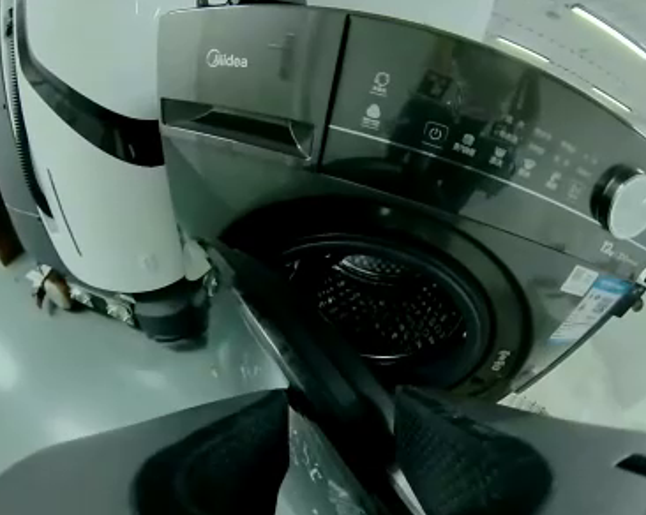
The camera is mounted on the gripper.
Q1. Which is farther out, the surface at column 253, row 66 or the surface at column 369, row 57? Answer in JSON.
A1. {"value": "surface at column 253, row 66"}

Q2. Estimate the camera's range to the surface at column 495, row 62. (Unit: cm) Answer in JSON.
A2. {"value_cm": 15.2}

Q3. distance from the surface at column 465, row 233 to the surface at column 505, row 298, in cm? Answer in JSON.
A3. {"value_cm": 10.6}

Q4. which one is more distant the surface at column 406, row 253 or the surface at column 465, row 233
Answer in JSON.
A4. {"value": "surface at column 406, row 253"}

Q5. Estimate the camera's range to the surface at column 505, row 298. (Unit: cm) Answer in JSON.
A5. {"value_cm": 26.7}

